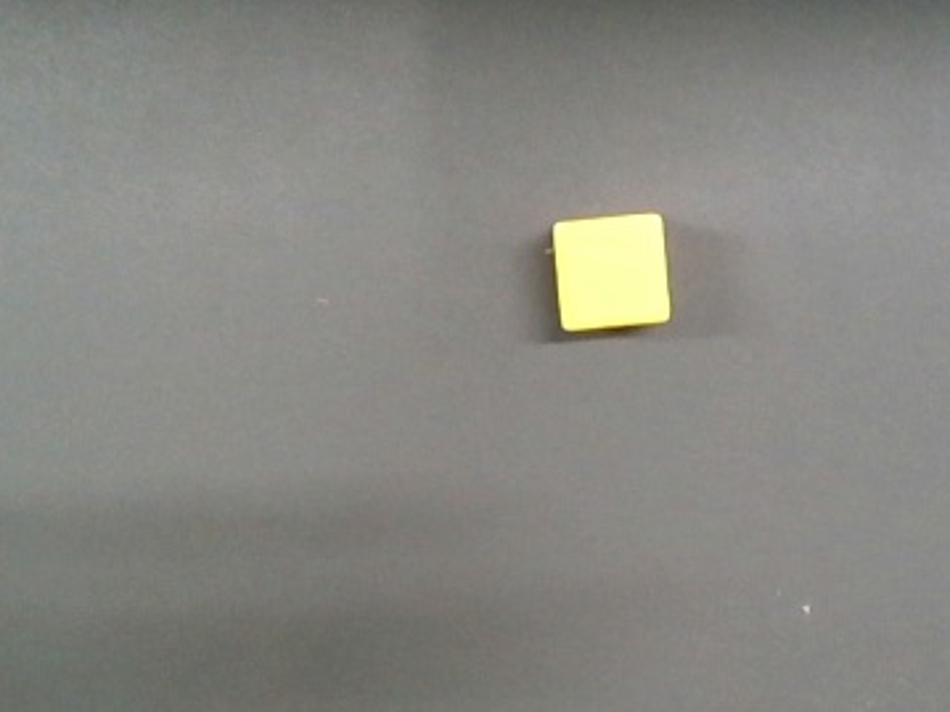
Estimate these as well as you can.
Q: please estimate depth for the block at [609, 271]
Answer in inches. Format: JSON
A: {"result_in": 18.6}
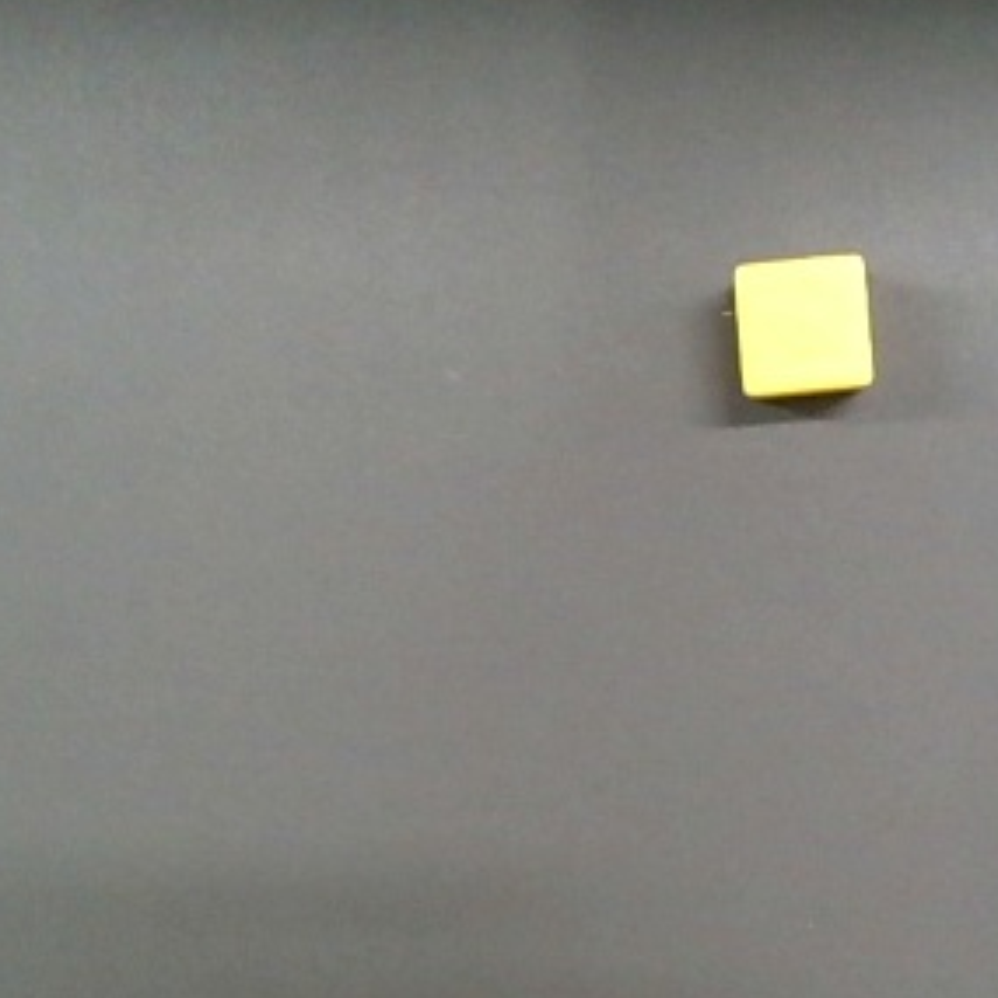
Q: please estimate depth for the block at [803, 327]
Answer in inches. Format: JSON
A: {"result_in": 20.5}
